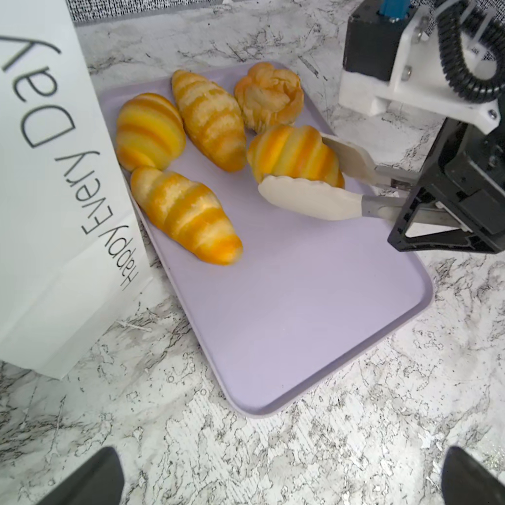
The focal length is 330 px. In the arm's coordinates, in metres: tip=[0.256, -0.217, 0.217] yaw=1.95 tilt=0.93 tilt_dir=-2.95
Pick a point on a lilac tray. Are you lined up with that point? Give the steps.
Lilac tray: pixel (303, 308)
Spot straight below the gripper: (215, 451)
Gap right in the image ≈ 0.082 m
Gap up in the image ≈ 0.125 m
Image right, in the arm's axes = (cos(yaw), sin(yaw)) = (cos(1.95), sin(1.95)) = (-0.370, 0.929)
Image up, in the arm's axes = (-sin(yaw), cos(yaw)) = (-0.929, -0.370)
Move = gap right * image right + gap up * image up = 0.082 * (-0.370, 0.929) + 0.125 * (-0.929, -0.370) = (-0.146, 0.030) m
New position = tip + move = (0.256, -0.217) + (-0.146, 0.030) = (0.110, -0.187) m
Length of the move = sqrt((-0.146)^2 + 0.030^2) = 0.149 m
Lined up (within 0.02 m)? 0.149 >= 0.02, so no
